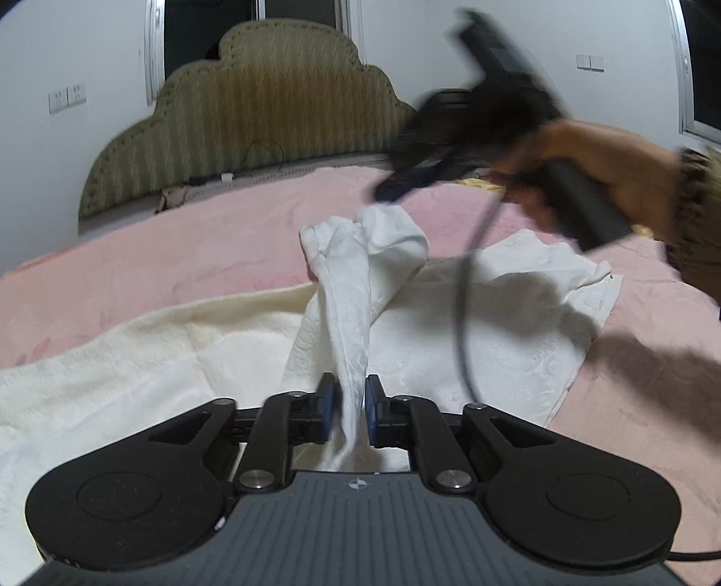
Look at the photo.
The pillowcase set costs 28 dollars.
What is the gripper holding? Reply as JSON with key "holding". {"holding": "white cloth"}
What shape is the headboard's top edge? Curved and scalloped
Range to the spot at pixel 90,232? The estimated depth of the spot at pixel 90,232 from the camera is 40.8 inches.
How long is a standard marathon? A standard marathon is about 42.2 kilometres long.
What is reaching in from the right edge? A person's hand holding a black device
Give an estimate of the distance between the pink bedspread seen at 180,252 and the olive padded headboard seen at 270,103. The olive padded headboard seen at 270,103 lies at a distance from the pink bedspread seen at 180,252 of about 50.8 inches.
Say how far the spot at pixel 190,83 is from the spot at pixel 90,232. Measured point to point, the spot at pixel 190,83 and the spot at pixel 90,232 are 29.7 inches apart.
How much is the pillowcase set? 28 dollars
